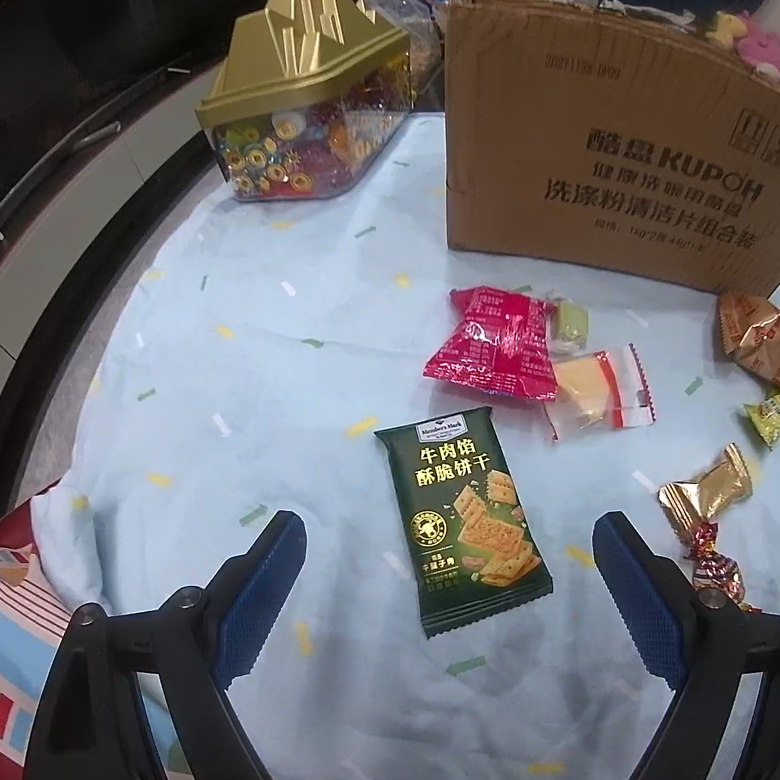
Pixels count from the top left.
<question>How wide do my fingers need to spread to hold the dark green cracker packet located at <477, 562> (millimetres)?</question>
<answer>47 mm</answer>
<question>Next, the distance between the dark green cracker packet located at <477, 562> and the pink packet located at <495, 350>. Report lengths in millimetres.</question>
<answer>88 mm</answer>
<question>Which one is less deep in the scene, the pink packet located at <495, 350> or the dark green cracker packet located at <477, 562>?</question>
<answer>The dark green cracker packet</answer>
